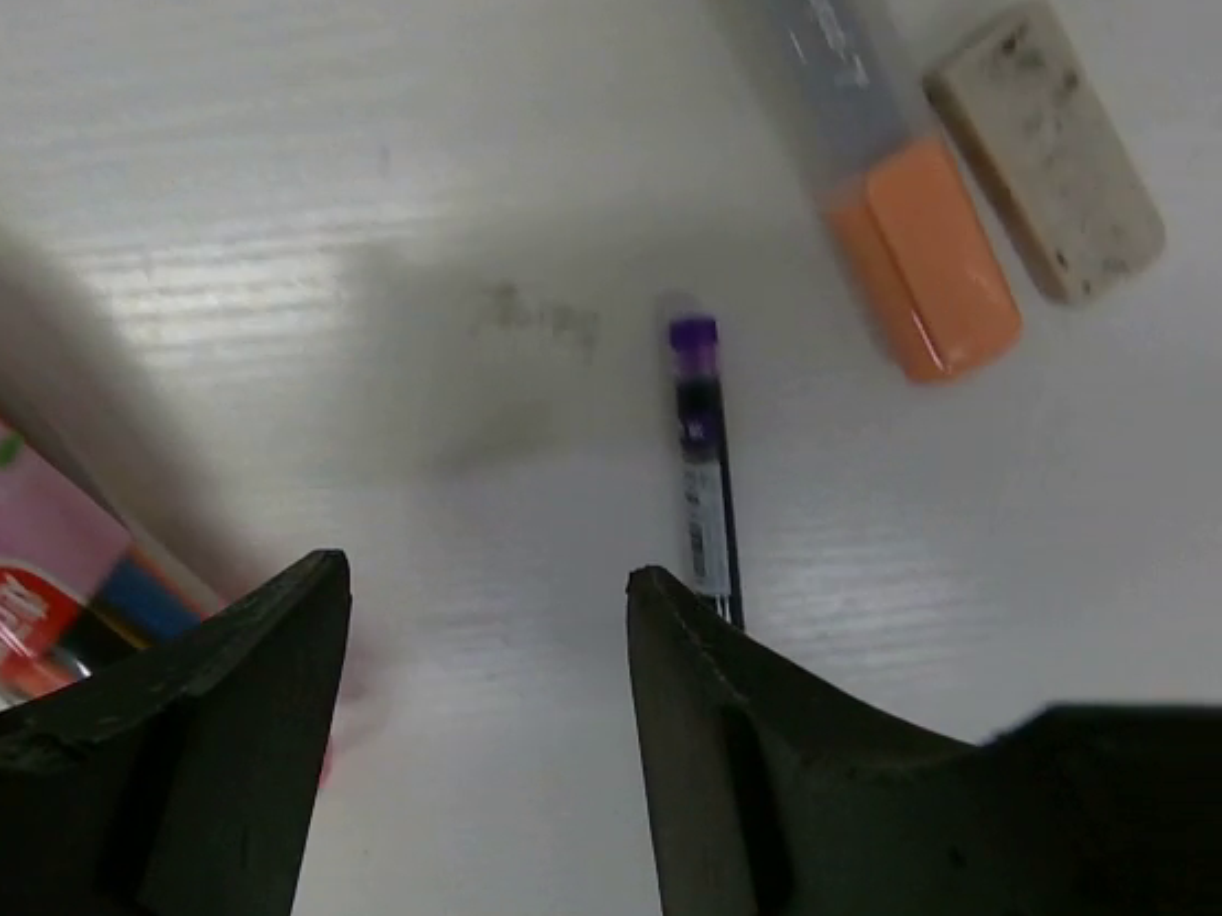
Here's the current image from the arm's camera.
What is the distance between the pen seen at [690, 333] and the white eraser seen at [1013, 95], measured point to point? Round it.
Somewhere around 0.07 meters.
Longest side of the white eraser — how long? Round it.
Looks like 0.05 meters.
